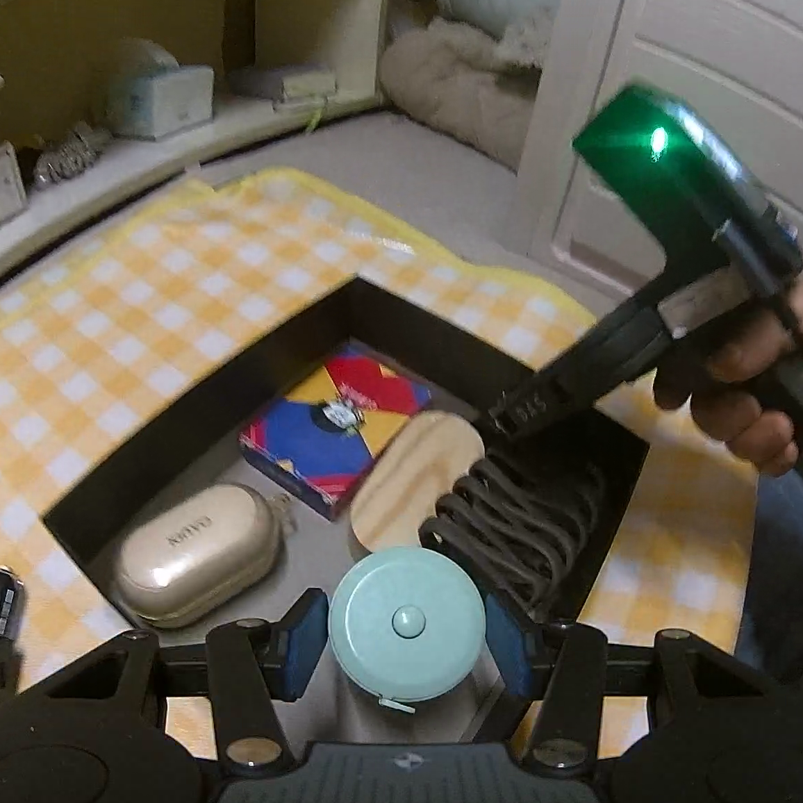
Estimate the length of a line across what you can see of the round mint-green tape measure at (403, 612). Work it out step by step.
Physical size: about 4.4 cm
Edge pixels: (387, 549), (426, 701)
Size in the image = sqrt((426 - 387)^2 + (701 - 549)^2) = 157 px
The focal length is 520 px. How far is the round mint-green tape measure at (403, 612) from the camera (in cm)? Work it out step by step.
Depth = focal length * physical size / size in the image = 520 * 4.4 / 157 = 14.6 cm
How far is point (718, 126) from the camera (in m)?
0.28
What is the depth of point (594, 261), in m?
0.44
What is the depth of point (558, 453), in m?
0.24
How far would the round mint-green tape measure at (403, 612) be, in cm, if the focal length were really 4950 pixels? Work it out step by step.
Depth = focal length * physical size / size in the image = 4950 * 4.4 / 157 = 138.7 cm
